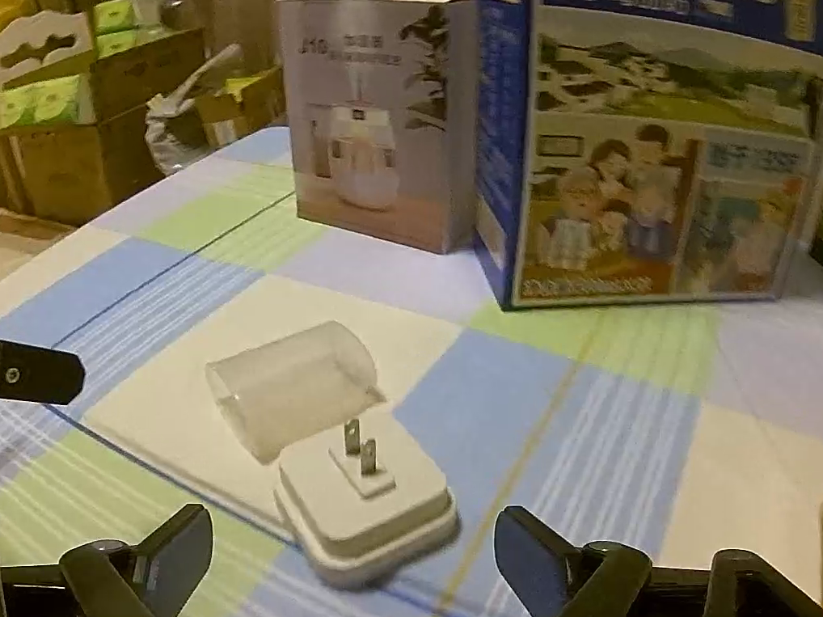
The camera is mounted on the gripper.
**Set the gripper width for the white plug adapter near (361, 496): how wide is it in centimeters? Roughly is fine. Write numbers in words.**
six centimetres

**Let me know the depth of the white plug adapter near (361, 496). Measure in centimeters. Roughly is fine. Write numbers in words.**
twenty-two centimetres

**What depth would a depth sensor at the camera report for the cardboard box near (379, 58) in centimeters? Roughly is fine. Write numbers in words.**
thirty-six centimetres

